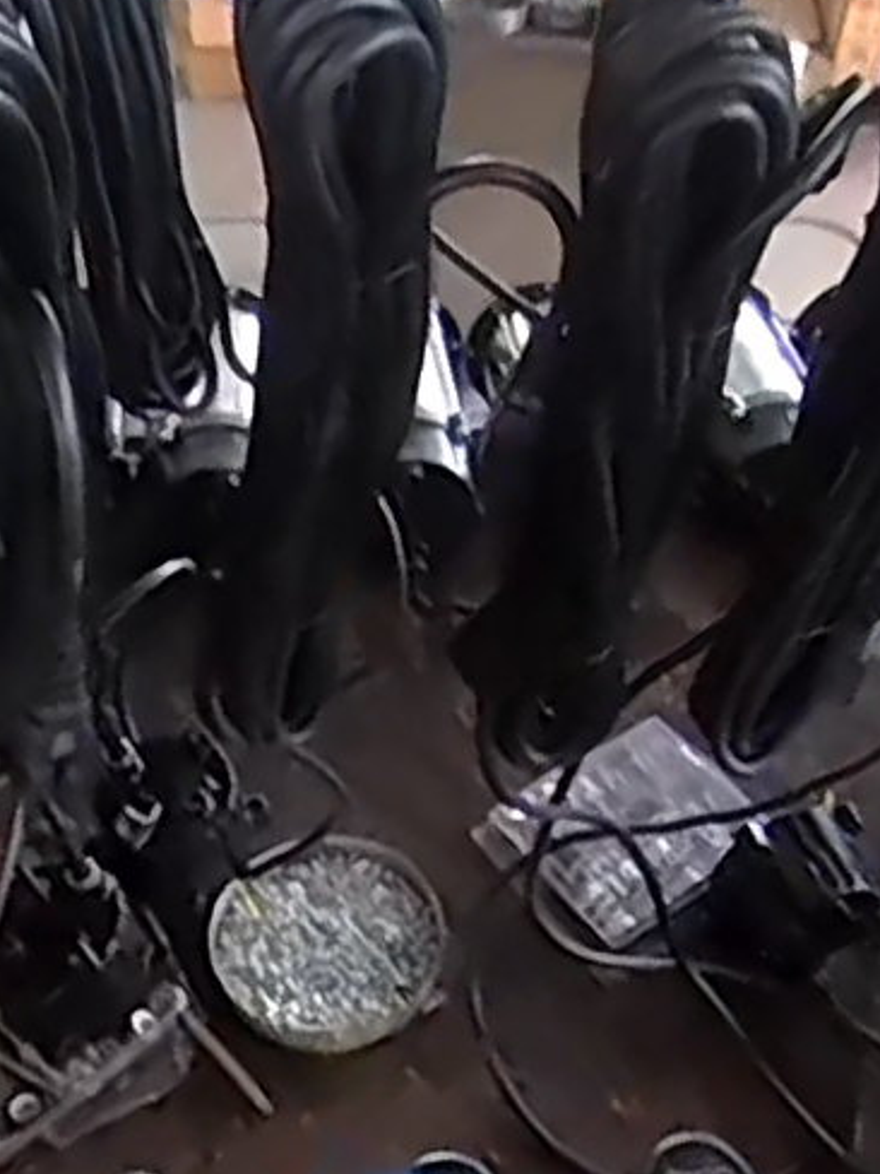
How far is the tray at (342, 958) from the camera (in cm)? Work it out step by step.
Opposite edges: (206, 945), (448, 945)
Real size ≈ 15.3 cm
Size in pixels = 448 − 206 = 242 px
Focal length ≈ 1480 px
Depth = focal length × real size ÷ size in pixels = 1480 × 15.3 ÷ 242 = 93.6 cm
